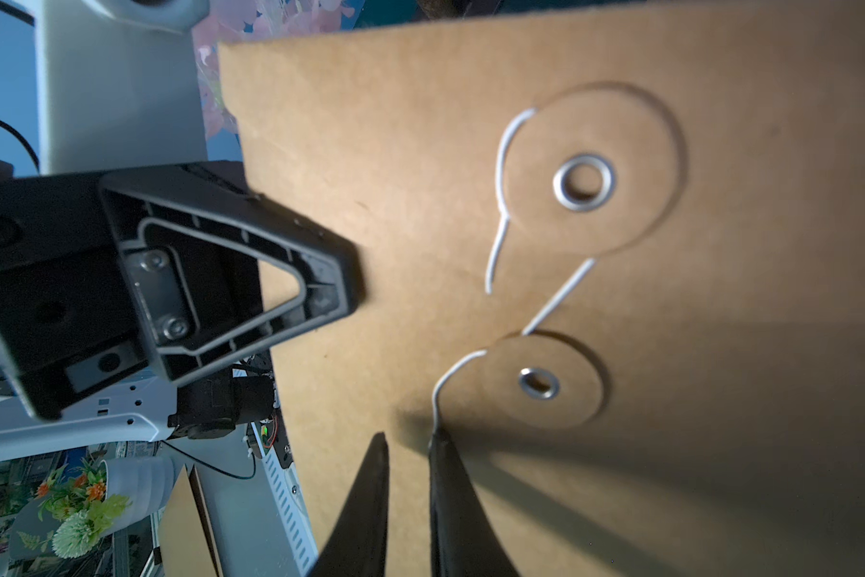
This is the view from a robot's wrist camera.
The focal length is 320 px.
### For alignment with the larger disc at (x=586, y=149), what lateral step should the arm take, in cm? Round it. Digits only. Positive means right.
+3

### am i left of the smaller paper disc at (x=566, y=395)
yes

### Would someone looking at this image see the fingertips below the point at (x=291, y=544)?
no

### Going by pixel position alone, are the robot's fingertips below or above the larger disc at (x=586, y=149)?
below

